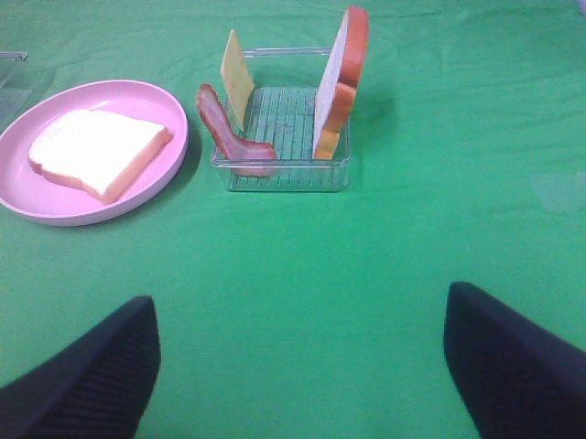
Depth comparison of the spot at x=367, y=243 and the spot at x=150, y=155: the farther is the spot at x=150, y=155.
In this image, the depth of the spot at x=13, y=349 is roughly 37.4 centimeters.
How much farther the spot at x=79, y=150 is than the spot at x=96, y=396 from the camera: 39.1 centimeters.
The vector from the spot at x=96, y=396 to the spot at x=150, y=155 has a length of 41.8 centimeters.
The depth of the spot at x=52, y=188 is 47.7 centimeters.
From where the picture was taken, the spot at x=132, y=143 is about 47.9 centimeters away.
The straight-line distance between the spot at x=52, y=188 and the spot at x=367, y=243 is 32.6 centimeters.
